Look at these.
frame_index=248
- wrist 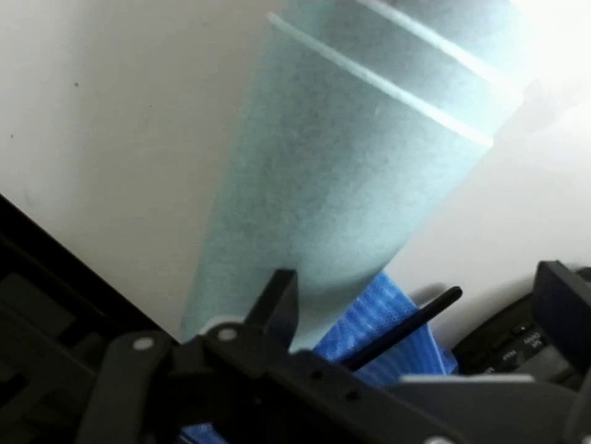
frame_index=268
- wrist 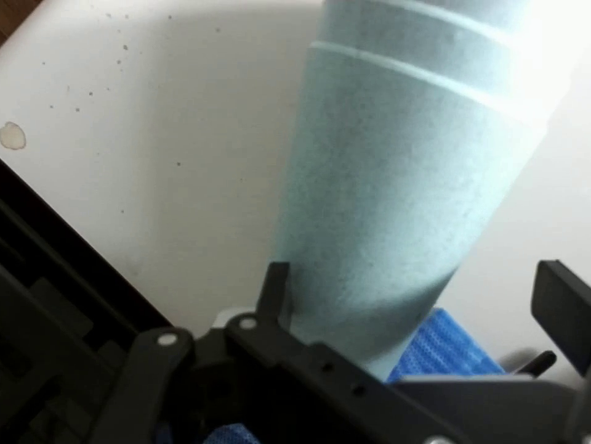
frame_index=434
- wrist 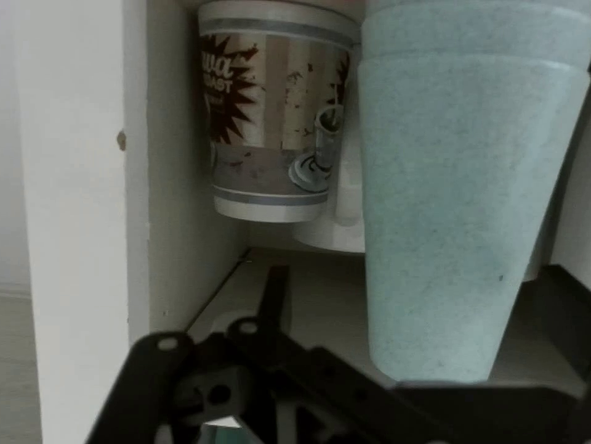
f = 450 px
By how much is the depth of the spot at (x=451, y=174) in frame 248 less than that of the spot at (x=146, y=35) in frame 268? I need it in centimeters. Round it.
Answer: 8
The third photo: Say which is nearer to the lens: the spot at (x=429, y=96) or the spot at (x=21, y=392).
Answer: spot at (x=429, y=96)
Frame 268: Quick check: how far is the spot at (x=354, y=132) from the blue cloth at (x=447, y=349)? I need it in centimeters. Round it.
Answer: 13
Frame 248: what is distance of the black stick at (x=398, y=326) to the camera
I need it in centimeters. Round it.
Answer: 23
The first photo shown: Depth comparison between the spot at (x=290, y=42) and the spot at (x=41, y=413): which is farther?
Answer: spot at (x=41, y=413)
